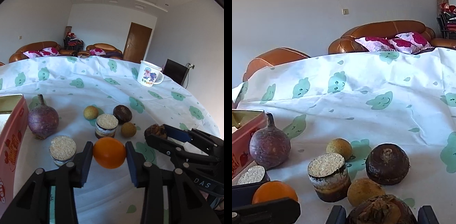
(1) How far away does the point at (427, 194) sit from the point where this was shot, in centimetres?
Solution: 15.3 centimeters
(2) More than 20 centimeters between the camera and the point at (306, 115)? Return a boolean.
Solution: True
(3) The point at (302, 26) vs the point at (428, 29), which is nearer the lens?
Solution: The point at (302, 26)
